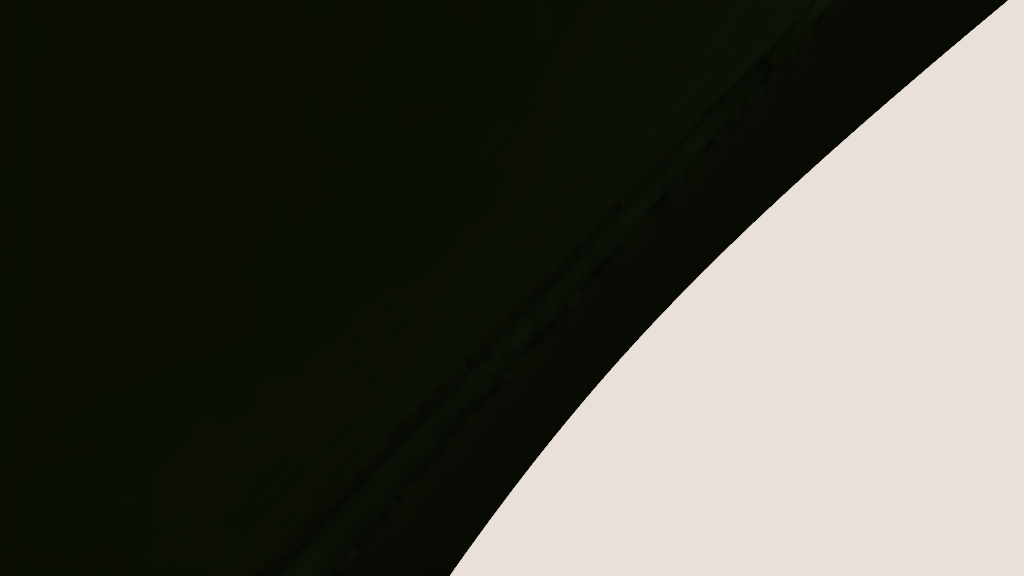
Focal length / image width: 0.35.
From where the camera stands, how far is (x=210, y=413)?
19.2 centimetres

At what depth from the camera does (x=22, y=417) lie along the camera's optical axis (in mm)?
112

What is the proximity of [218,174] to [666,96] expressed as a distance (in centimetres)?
65.6

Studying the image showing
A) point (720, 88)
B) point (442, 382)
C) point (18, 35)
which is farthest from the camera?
point (720, 88)

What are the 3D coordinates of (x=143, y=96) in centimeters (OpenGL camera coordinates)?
(-7.9, 4.1, -8.2)

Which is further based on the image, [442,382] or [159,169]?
[442,382]

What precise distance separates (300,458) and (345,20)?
405mm

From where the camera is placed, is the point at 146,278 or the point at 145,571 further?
the point at 145,571

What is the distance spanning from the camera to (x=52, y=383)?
0.368 ft

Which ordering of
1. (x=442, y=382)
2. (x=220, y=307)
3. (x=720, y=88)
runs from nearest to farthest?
(x=220, y=307) → (x=442, y=382) → (x=720, y=88)

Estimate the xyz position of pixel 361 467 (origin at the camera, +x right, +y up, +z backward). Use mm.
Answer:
(-322, -383, -821)

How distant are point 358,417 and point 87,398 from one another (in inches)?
14.18

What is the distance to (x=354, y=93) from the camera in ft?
0.411

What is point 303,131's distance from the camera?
0.120 metres

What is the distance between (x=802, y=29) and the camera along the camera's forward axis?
2508mm

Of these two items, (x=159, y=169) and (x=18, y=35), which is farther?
(x=159, y=169)

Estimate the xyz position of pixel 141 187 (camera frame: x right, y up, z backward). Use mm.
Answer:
(-91, 25, -94)

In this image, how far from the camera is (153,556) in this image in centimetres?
26.1

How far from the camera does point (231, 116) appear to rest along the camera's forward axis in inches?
3.92

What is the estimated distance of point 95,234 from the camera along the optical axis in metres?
0.093

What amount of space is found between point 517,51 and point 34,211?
175 millimetres

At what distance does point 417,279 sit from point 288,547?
0.826 meters

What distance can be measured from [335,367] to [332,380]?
0.85 inches
